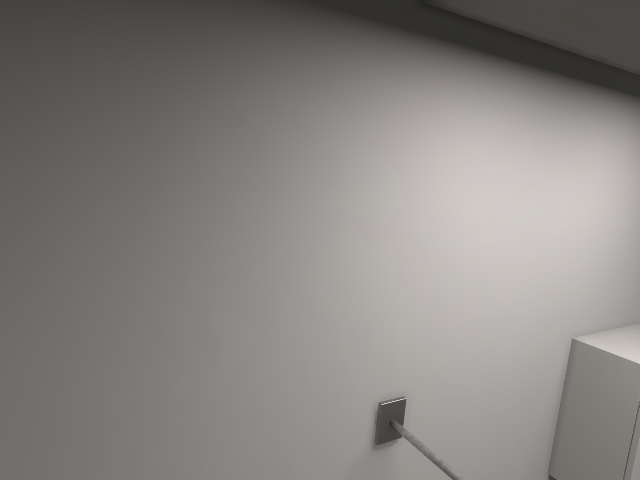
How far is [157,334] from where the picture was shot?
30.57 inches

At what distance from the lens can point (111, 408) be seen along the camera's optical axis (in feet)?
2.50

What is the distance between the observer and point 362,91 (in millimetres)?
891

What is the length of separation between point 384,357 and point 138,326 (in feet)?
1.87

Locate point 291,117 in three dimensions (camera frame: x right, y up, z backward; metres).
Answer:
(-0.054, 0.230, -0.826)

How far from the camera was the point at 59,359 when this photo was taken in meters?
0.71

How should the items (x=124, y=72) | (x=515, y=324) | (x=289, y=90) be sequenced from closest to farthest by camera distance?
(x=124, y=72)
(x=289, y=90)
(x=515, y=324)

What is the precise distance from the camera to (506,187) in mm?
1159

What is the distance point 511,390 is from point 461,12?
1063mm

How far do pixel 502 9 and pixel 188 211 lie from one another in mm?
772

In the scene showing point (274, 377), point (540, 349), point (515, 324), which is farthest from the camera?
point (540, 349)

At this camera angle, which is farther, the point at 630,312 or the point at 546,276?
the point at 630,312

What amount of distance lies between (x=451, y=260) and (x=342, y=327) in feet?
1.12

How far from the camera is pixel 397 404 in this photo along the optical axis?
1.09 m

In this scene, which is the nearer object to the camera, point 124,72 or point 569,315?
point 124,72

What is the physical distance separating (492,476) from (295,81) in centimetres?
131.0

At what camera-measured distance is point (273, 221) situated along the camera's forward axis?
2.778ft

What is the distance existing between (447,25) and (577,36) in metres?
0.35

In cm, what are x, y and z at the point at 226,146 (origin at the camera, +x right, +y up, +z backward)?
(-16.5, 16.5, -77.6)

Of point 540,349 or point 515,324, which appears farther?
point 540,349

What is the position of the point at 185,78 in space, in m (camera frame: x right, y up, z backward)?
(-0.221, 0.265, -0.722)

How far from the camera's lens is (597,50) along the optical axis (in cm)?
115.7

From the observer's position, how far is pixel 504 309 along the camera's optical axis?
1249 millimetres
